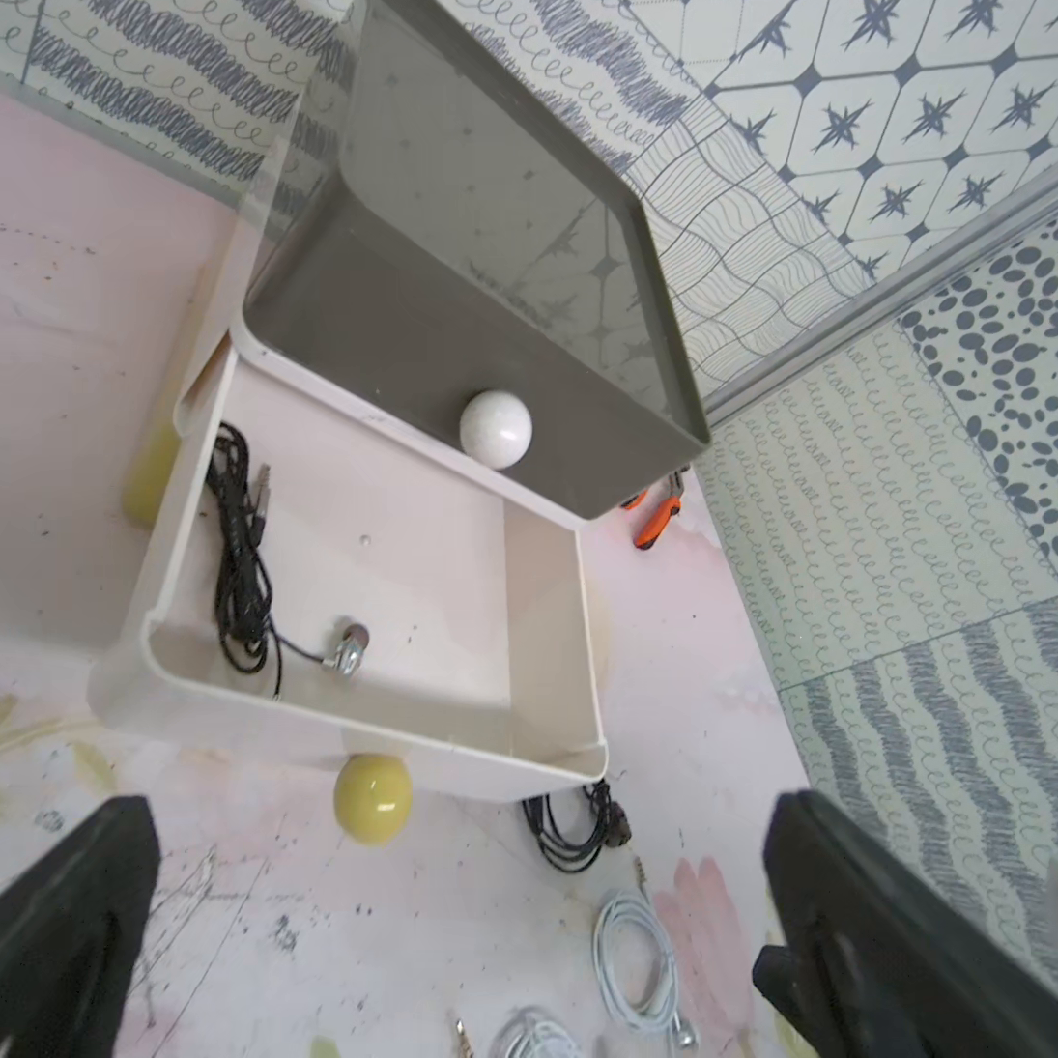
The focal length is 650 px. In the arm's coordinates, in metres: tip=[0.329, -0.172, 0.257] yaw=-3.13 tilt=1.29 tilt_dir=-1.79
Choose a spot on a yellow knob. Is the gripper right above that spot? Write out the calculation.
Yellow knob: pixel (374, 778)
Going straight down, the gripper lands at: (55, 991)
Gap right in the picture ≈ 0.060 m
Gap up in the picture ≈ 0.051 m
Picture right, in the arm's axes = (cos(yaw), sin(yaw)) = (cos(-3.13), sin(-3.13)) = (-1.000, -0.012)
Picture up, in the arm's axes = (-sin(yaw), cos(yaw)) = (0.012, -1.000)
Move = gap right * picture right + gap up * picture up = 0.060 * (-1.000, -0.012) + 0.051 * (0.012, -1.000) = (-0.059, -0.052) m
Goal = tip + move = (0.329, -0.172) + (-0.059, -0.052) = (0.270, -0.224) m
Distance to move = sqrt((-0.059)^2 + (-0.052)^2) = 0.079 m
Lined up (within 0.02 m)? 0.079 >= 0.02, so no
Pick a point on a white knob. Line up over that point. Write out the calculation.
White knob: pixel (497, 419)
Going straight down, the gripper lands at: (55, 991)
Gap right in the picture ≈ 0.054 m
Gap up in the picture ≈ 0.152 m
Picture right, in the arm's axes = (cos(yaw), sin(yaw)) = (cos(-3.13), sin(-3.13)) = (-1.000, -0.012)
Picture up, in the arm's axes = (-sin(yaw), cos(yaw)) = (0.012, -1.000)
Move = gap right * picture right + gap up * picture up = 0.054 * (-1.000, -0.012) + 0.152 * (0.012, -1.000) = (-0.052, -0.153) m
Goal = tip + move = (0.329, -0.172) + (-0.052, -0.153) = (0.277, -0.325) m
Distance to move = sqrt((-0.052)^2 + (-0.153)^2) = 0.162 m
Lined up already (within 0.02 m)? 0.162 >= 0.02, so no
